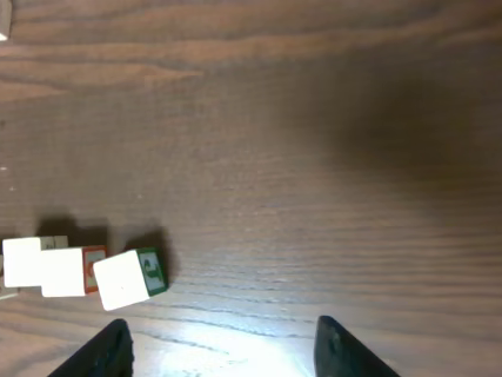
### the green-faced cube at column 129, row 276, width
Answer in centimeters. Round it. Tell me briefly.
The real width of the green-faced cube at column 129, row 276 is roughly 4 cm.

